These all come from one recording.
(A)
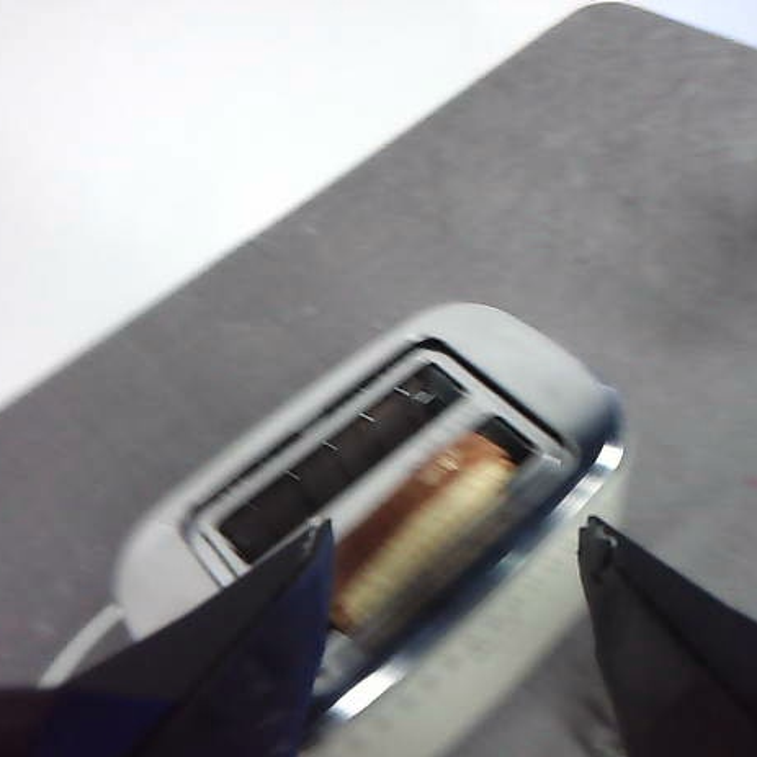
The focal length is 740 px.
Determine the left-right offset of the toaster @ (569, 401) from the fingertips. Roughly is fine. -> right: 6 centimetres
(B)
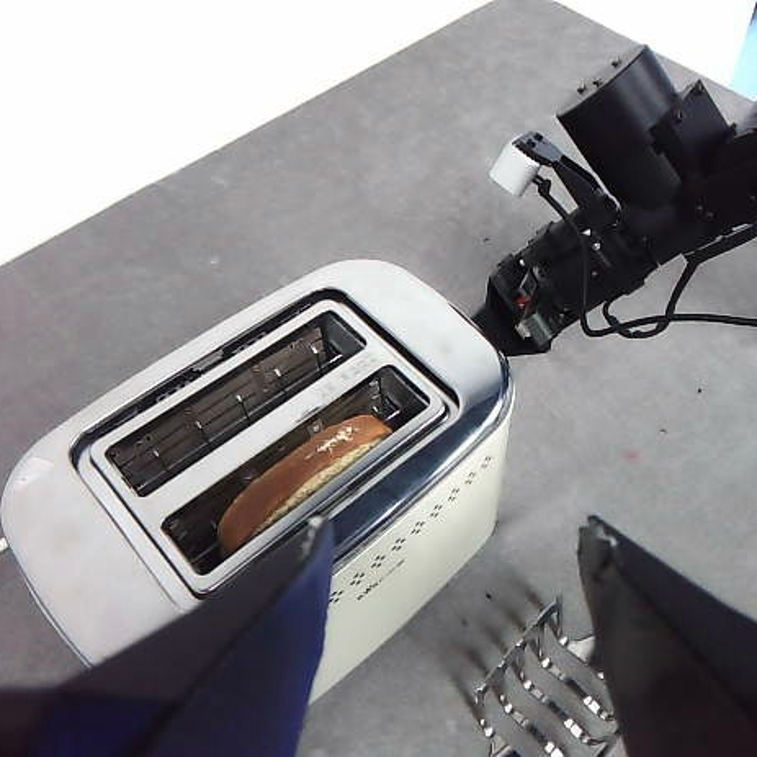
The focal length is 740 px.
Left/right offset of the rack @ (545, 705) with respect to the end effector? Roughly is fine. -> right: 6 centimetres
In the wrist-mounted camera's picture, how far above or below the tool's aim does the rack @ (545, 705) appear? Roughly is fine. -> down: 28 centimetres
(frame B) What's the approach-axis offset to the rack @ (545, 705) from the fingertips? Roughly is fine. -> 26 centimetres
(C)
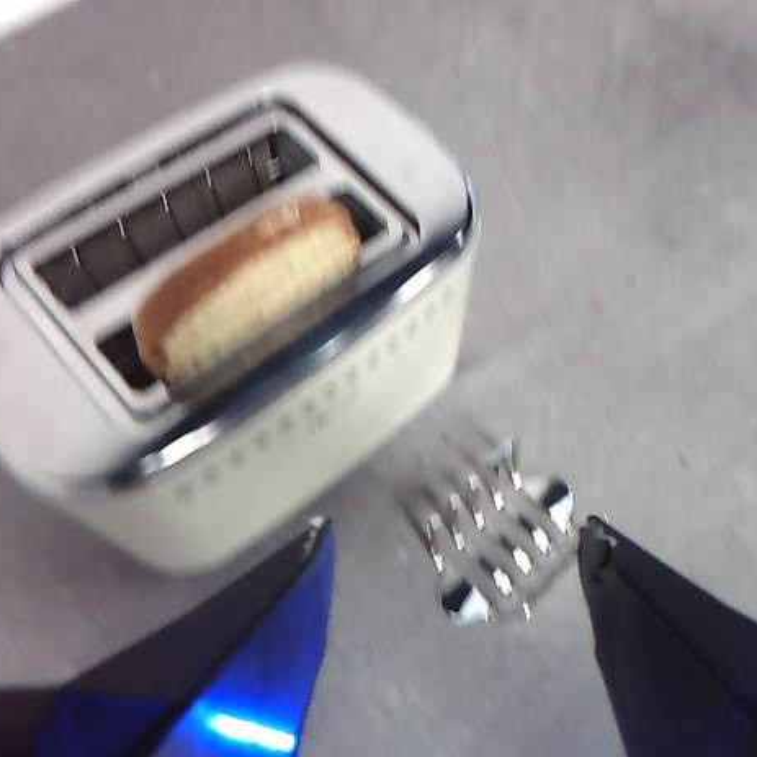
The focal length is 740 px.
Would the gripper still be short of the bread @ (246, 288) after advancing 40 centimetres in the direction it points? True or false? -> false
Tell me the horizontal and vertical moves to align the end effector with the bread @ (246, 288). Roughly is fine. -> left: 9 centimetres and up: 0 centimetres
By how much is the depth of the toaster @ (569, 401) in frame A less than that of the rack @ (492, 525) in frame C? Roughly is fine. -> 11 centimetres
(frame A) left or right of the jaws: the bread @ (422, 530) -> left
